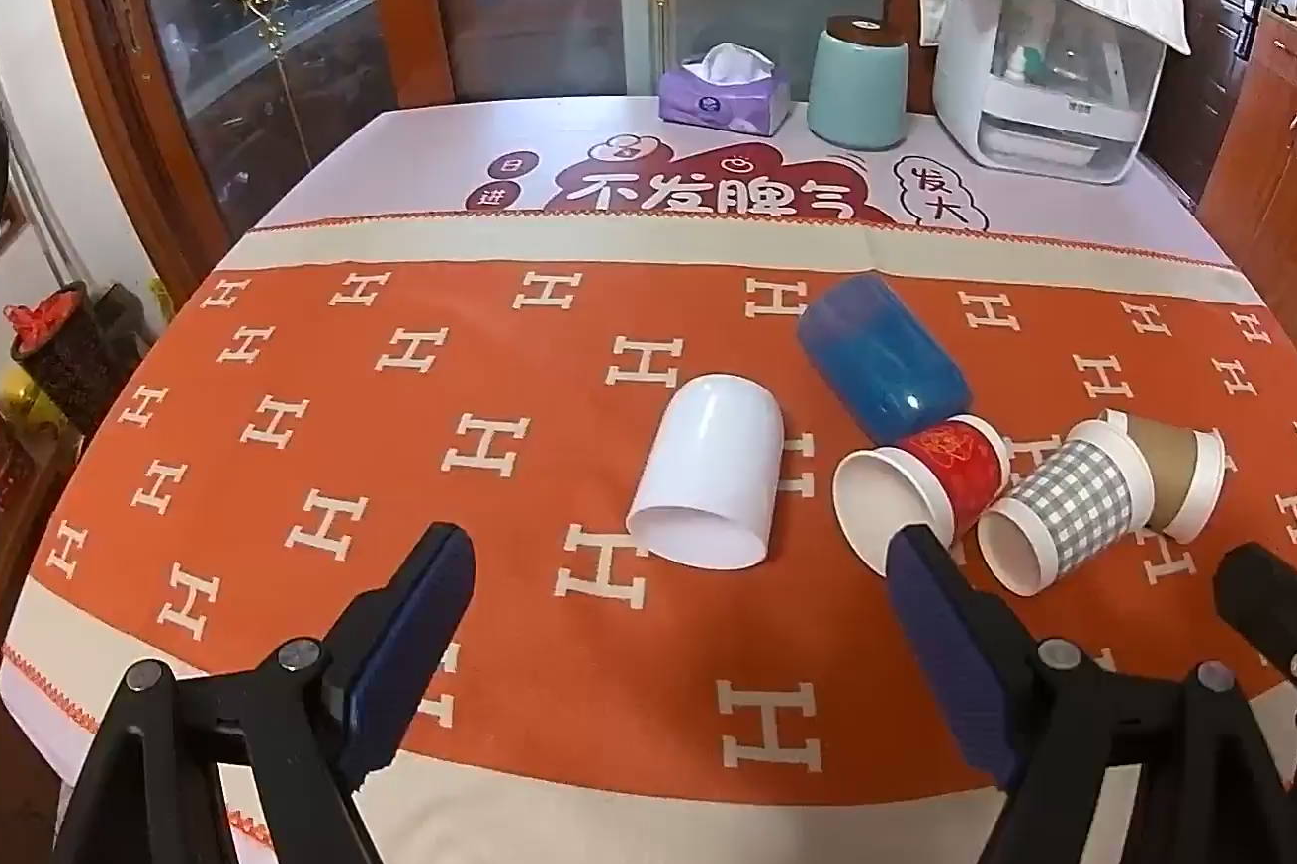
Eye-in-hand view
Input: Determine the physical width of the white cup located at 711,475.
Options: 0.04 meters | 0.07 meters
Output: 0.07 meters
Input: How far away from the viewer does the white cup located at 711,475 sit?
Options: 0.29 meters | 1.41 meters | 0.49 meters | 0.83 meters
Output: 0.29 meters
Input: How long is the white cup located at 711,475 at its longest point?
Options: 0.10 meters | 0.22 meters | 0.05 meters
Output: 0.10 meters
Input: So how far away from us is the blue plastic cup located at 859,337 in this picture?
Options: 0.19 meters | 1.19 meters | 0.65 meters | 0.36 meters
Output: 0.36 meters
